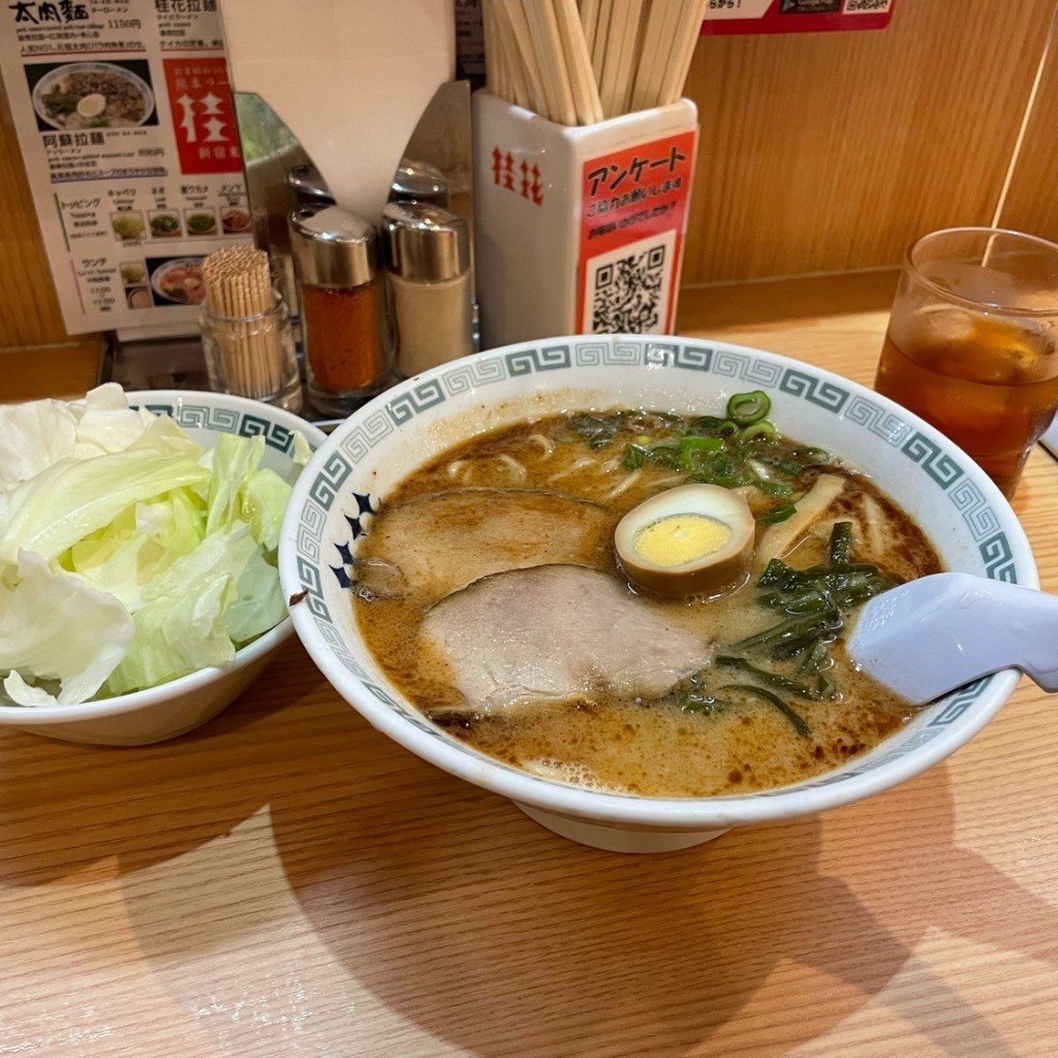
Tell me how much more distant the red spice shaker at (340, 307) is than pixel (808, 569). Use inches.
about 2.8 in
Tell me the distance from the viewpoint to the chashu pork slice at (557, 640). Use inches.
about 16.3 in
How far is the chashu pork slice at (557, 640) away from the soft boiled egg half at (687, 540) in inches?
about 2.2 in
